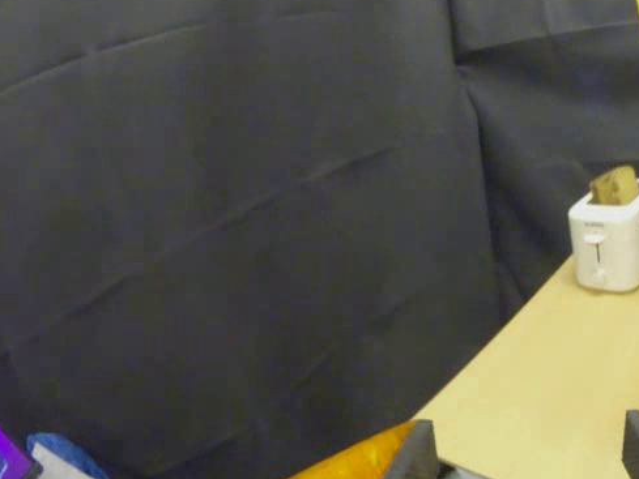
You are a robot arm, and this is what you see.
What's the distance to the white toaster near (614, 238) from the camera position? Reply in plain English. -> Estimated at 56.5 cm.
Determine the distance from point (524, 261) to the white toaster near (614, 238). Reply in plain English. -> roughly 61.0 cm
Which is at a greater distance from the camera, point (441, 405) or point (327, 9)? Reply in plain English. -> The more distant is point (327, 9).
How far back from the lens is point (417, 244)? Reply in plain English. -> Around 98.2 cm.
